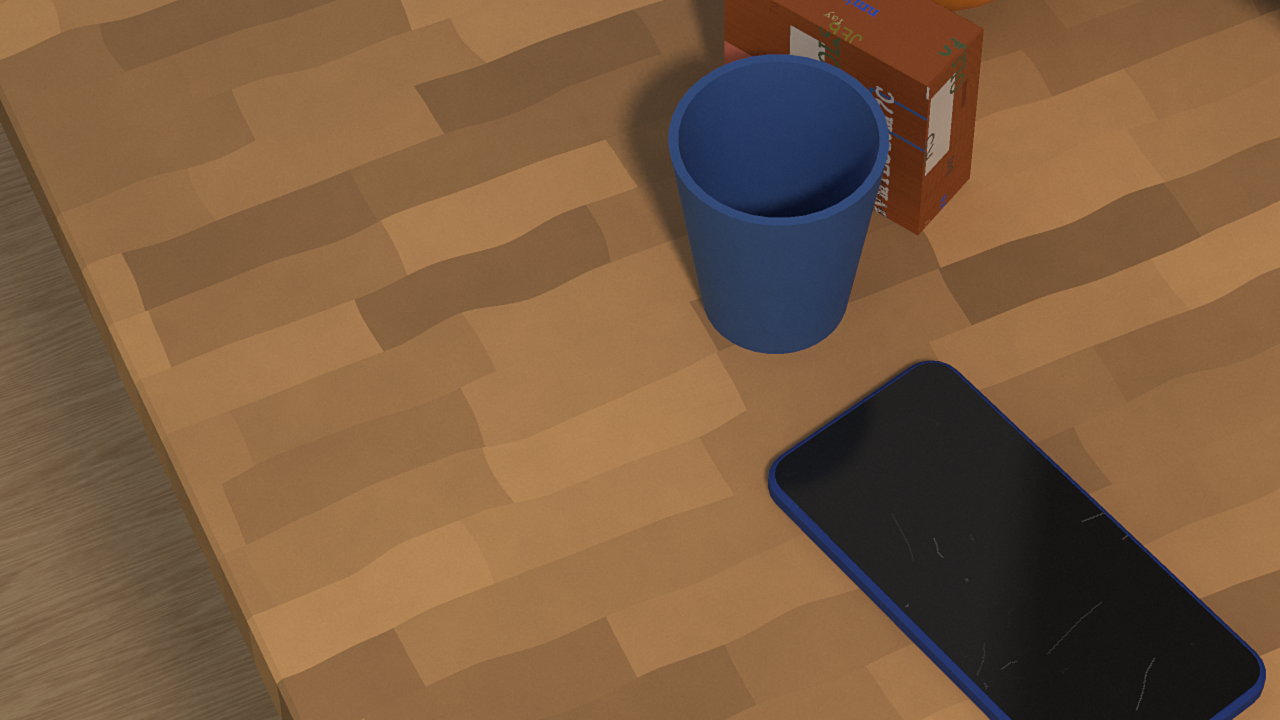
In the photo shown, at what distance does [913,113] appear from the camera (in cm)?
112.1

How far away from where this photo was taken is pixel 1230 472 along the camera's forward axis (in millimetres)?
1112

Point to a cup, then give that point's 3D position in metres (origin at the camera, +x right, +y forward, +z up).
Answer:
(777, 167), at (0.044, 1.141, 0.061)

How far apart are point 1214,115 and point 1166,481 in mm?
149

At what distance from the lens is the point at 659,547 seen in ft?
3.606

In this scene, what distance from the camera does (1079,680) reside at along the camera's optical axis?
3.477ft

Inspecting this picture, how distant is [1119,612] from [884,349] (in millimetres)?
123

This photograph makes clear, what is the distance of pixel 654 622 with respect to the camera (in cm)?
108.4

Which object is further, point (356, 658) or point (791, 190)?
point (791, 190)

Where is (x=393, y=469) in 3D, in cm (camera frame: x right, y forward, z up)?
(-7.7, 111.8, -3.4)

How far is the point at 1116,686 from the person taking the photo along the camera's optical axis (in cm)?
105.8

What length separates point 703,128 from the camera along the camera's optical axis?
1.113 m

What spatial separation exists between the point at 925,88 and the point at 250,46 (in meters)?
0.248

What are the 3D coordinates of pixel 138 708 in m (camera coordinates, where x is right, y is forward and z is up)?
(-0.298, 2.133, -0.207)

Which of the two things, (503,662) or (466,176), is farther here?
(466,176)

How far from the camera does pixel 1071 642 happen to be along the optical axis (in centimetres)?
106.7

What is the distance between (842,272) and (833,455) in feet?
0.186

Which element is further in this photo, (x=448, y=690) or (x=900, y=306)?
(x=900, y=306)
